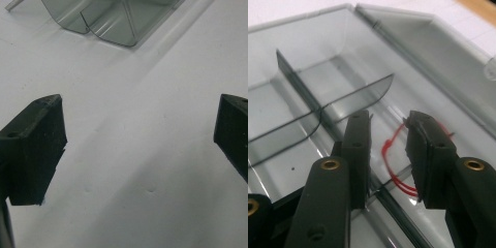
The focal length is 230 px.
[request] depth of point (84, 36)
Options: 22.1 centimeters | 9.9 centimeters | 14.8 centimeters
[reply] 22.1 centimeters
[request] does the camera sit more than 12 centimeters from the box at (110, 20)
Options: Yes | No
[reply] Yes
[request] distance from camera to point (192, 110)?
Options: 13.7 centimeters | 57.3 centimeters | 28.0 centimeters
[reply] 13.7 centimeters
